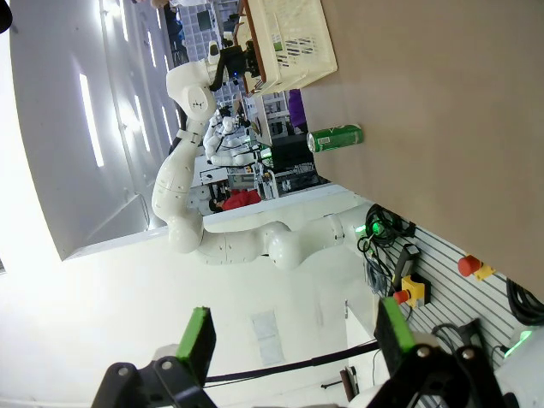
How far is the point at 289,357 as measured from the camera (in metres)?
2.366

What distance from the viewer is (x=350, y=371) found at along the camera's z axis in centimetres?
142.1

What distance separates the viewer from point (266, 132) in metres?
2.933

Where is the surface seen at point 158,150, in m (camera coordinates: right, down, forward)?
(-2.290, -1.077, 5.877)

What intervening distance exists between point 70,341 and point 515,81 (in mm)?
2927

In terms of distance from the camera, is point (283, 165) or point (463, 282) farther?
point (283, 165)

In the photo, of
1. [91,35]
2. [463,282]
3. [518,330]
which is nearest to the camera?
[518,330]

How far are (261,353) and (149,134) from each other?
15.310 ft

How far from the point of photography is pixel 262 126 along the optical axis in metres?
2.952

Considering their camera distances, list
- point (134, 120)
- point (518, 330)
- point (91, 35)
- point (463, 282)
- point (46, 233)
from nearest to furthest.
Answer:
point (518, 330) < point (463, 282) < point (46, 233) < point (91, 35) < point (134, 120)

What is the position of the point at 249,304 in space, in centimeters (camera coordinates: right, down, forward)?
(-16.2, 73.5, 216.2)

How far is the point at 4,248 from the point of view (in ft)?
5.668

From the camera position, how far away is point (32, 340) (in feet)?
6.373

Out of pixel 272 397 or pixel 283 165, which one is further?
pixel 283 165

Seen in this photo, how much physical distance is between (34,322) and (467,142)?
2.955 metres

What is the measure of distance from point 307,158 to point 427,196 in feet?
10.518

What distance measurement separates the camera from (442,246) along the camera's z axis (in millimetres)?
686

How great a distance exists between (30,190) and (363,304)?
217.6cm

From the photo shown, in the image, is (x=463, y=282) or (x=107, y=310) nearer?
(x=463, y=282)

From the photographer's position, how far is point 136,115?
467.8 centimetres

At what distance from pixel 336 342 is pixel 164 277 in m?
1.506

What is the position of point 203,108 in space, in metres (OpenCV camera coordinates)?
(-0.189, -0.266, 0.812)

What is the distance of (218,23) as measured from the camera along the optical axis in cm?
541.3
